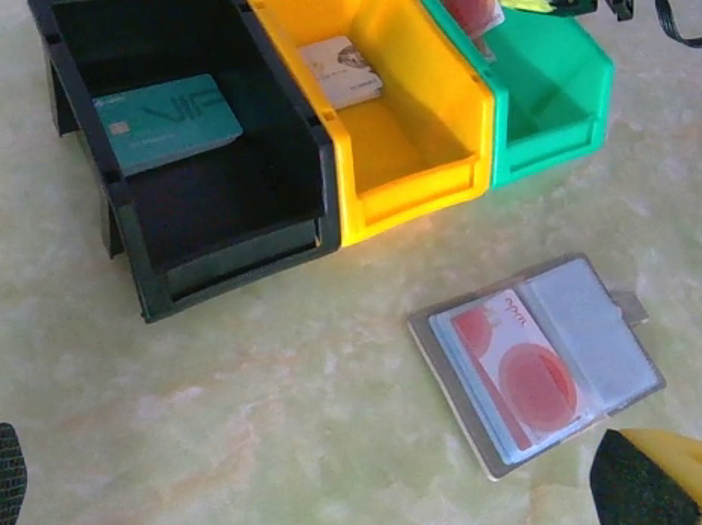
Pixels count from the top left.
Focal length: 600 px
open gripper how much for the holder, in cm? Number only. 9.8
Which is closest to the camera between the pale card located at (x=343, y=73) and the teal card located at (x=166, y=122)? teal card
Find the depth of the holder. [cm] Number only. 39.2
